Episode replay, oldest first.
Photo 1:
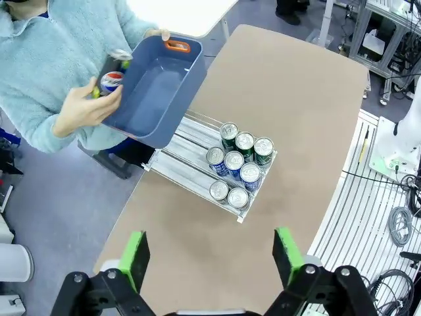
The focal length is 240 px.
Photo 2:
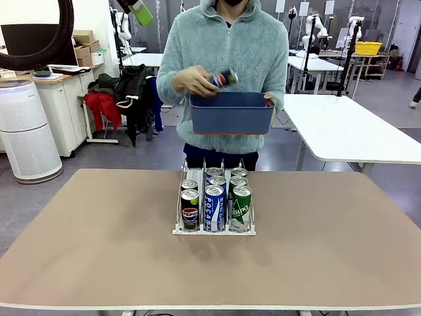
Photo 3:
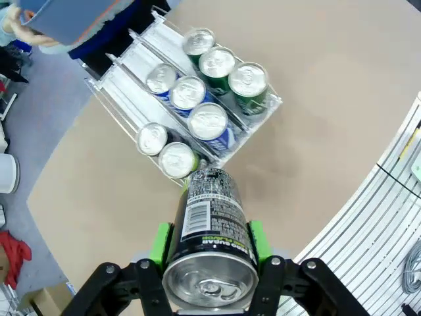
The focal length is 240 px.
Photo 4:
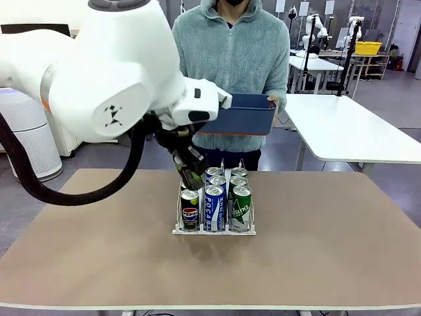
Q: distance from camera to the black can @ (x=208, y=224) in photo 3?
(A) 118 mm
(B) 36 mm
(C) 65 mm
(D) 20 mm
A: (A)
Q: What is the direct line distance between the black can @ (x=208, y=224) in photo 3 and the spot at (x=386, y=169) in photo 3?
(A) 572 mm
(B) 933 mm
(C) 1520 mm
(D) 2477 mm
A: (A)
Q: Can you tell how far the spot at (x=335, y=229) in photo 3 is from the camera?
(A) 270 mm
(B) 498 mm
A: (B)
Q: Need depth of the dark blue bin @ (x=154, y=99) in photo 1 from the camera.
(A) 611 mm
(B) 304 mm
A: (A)
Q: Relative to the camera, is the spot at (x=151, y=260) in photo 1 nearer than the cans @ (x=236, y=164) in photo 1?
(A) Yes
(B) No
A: (B)
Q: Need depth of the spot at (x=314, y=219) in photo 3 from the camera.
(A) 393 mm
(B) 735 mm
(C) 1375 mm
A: (A)
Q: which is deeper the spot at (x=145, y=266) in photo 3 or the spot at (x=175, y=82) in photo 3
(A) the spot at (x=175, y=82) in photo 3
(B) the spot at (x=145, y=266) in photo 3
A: (A)
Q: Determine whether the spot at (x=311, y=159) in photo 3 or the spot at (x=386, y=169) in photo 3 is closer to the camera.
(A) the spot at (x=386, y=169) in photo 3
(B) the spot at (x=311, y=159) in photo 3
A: (B)
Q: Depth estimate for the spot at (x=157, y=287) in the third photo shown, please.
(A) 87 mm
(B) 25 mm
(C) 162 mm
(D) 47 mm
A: (A)
